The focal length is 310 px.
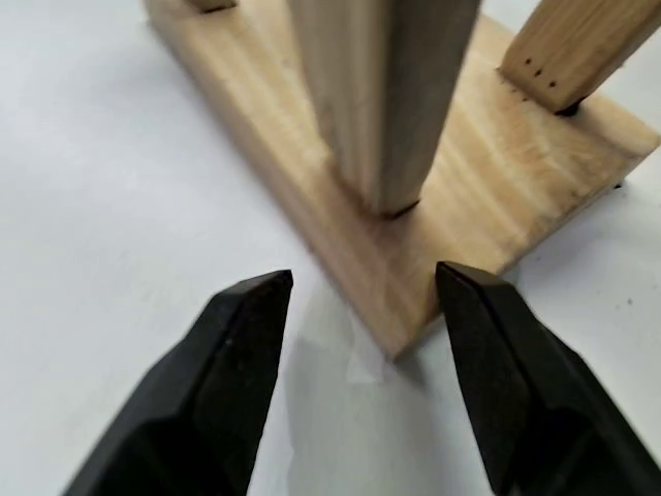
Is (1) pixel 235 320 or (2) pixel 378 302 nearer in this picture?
(1) pixel 235 320

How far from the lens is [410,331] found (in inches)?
3.75

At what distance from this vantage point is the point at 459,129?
125 mm

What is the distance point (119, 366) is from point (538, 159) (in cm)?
16.9

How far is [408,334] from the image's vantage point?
0.314ft

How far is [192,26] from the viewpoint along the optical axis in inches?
6.03

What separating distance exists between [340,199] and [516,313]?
0.226 feet

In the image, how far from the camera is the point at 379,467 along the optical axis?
3.78 inches

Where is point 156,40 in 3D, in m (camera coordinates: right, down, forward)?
(-0.112, -0.136, 0.188)

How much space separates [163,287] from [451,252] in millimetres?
104

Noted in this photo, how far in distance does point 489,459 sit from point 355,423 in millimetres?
45

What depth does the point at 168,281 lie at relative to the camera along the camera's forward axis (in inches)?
4.61

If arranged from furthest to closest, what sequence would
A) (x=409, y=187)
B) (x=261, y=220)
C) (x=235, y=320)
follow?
(x=261, y=220)
(x=409, y=187)
(x=235, y=320)

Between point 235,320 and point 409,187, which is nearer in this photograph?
point 235,320

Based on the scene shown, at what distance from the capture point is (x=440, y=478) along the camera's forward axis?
97 millimetres

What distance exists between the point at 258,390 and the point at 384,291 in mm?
47

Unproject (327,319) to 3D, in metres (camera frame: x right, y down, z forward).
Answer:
(-0.005, 0.020, 0.117)

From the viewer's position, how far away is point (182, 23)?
0.154 m

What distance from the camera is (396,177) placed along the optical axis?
86 millimetres

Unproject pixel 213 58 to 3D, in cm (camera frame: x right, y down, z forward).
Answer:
(-5.9, -9.5, 14.4)

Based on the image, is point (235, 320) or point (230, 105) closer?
point (235, 320)

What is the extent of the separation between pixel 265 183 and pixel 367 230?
0.204 feet

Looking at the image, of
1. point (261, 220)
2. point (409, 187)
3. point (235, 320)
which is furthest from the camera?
point (261, 220)
